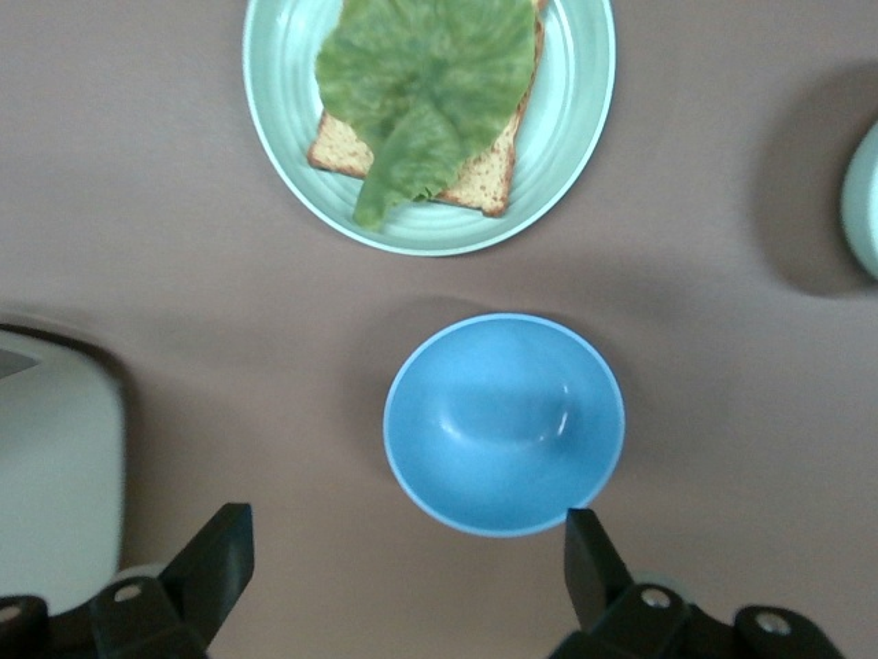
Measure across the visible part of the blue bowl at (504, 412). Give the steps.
Real size ≈ 13.5 cm
Opposite edges: (384, 424), (623, 424)
Apparent size = 623 - 384 = 239 px
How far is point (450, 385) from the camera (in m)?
0.34
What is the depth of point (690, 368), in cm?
34.4
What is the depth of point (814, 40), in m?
0.30
